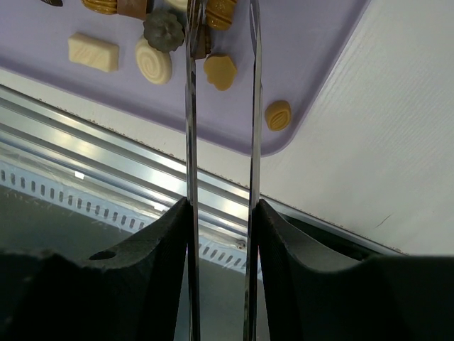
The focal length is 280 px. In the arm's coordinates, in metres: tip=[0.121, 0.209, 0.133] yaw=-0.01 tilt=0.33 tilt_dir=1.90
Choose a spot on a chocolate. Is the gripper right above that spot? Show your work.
Chocolate: at (163, 30)
Where the gripper would land: (240, 118)
Error right in the image ≈ -0.056 m
Error up in the image ≈ 0.073 m
Image right, in the arm's axes = (cos(yaw), sin(yaw)) = (cos(-0.01), sin(-0.01)) = (1.000, -0.010)
Image up, in the arm's axes = (-sin(yaw), cos(yaw)) = (0.010, 1.000)
Move = error right × image right + error up × image up = -0.056 × (1.000, -0.010) + 0.073 × (0.010, 1.000) = (-0.055, 0.074) m
Target = tip + move = (0.121, 0.209) + (-0.055, 0.074) = (0.066, 0.283) m
Distance to move = √((-0.055)² + 0.074²) = 0.092 m
Lined up (within 0.02 m)? 0.092 ≥ 0.02, so no
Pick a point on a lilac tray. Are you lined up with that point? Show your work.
Lilac tray: at (305, 32)
Where the gripper would land: (240, 118)
Error right in the image ≈ 0.046 m
Error up in the image ≈ 0.072 m
Image right, in the arm's axes = (cos(yaw), sin(yaw)) = (cos(-0.01), sin(-0.01)) = (1.000, -0.010)
Image up, in the arm's axes = (-sin(yaw), cos(yaw)) = (0.010, 1.000)
Move = error right × image right + error up × image up = 0.046 × (1.000, -0.010) + 0.072 × (0.010, 1.000) = (0.047, 0.072) m
Target = tip + move = (0.121, 0.209) + (0.047, 0.072) = (0.168, 0.281) m
Distance to move = √(0.047² + 0.072²) = 0.086 m
Lined up (within 0.02 m)? 0.086 ≥ 0.02, so no
